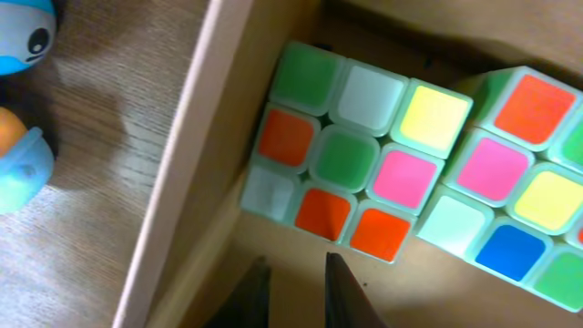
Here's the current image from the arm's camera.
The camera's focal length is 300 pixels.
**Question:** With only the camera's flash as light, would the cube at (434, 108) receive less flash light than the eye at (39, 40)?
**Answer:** no

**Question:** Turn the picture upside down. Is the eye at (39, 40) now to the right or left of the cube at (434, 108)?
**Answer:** right

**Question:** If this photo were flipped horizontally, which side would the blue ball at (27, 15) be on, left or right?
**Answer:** right

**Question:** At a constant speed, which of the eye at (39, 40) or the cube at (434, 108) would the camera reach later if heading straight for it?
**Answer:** the eye

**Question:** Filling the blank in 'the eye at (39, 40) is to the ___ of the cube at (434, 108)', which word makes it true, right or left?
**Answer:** left

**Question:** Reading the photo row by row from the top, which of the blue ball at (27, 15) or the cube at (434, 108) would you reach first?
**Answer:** the blue ball

